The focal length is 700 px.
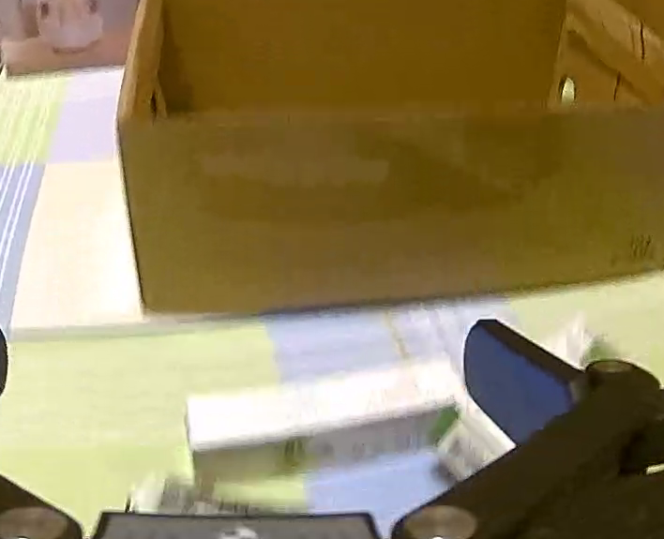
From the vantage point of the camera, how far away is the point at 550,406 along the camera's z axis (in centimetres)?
10.7

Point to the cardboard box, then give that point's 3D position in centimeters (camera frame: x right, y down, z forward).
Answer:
(404,199), at (3.7, -3.5, 35.2)

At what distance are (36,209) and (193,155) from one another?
19.4 centimetres

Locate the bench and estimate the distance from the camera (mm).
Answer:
(87,404), 341 mm

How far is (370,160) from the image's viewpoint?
332 millimetres

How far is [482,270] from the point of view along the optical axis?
401mm

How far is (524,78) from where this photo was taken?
560mm

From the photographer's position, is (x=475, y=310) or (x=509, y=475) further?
(x=475, y=310)

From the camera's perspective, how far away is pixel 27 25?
21.48 inches

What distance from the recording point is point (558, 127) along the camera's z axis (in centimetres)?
33.8

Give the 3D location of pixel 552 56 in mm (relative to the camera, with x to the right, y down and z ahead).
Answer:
(189, -171, 548)

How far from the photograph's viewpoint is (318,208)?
0.347 meters

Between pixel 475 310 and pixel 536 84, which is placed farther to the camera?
pixel 536 84

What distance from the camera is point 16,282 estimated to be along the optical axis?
1.305 feet

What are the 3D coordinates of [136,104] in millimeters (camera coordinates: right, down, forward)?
(-96, -81, 328)

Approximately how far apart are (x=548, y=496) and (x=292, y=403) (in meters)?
0.242

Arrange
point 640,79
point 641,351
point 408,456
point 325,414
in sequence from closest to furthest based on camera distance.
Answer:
point 325,414
point 408,456
point 641,351
point 640,79

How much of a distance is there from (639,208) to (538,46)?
208mm
